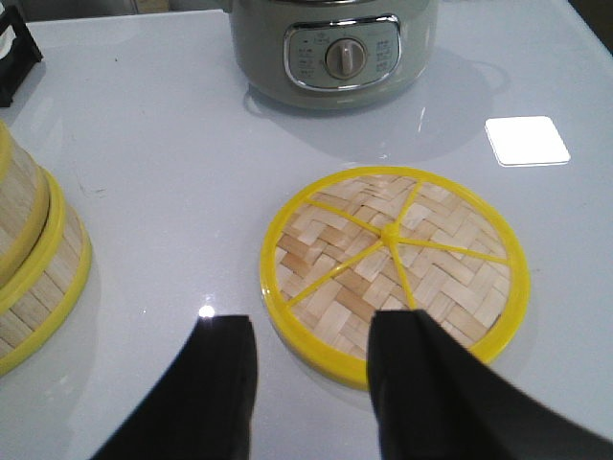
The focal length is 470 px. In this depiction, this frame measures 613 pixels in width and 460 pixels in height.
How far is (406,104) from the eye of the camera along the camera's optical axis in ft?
1.85

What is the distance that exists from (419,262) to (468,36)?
0.42m

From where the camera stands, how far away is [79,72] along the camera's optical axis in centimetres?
65.1

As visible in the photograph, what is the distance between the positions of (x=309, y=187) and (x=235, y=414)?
0.39 metres

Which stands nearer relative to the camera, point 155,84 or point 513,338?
point 513,338

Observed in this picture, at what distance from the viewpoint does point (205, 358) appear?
8.6 cm

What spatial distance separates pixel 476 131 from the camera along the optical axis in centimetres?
52.5

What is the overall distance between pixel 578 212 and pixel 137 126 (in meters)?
0.48

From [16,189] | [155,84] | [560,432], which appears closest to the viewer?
[560,432]

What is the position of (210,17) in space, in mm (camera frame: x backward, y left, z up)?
(-732, 144, 310)

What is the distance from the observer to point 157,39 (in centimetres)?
69.8

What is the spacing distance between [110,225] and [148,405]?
0.42 metres

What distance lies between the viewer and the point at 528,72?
590 millimetres

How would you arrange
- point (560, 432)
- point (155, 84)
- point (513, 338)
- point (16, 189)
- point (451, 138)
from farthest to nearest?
point (155, 84) → point (451, 138) → point (513, 338) → point (16, 189) → point (560, 432)

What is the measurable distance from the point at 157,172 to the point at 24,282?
193 mm

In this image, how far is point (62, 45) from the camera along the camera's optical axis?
0.70 m

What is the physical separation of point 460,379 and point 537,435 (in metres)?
0.01

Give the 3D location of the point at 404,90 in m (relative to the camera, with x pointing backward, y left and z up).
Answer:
(-0.581, -0.124, 0.158)

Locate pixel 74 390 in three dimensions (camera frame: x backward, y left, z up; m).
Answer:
(-0.359, 0.173, -0.129)

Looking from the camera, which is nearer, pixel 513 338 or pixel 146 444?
pixel 146 444

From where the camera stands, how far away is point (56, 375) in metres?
0.37

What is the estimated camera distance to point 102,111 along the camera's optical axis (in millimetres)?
590

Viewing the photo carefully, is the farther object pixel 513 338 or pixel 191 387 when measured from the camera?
pixel 513 338
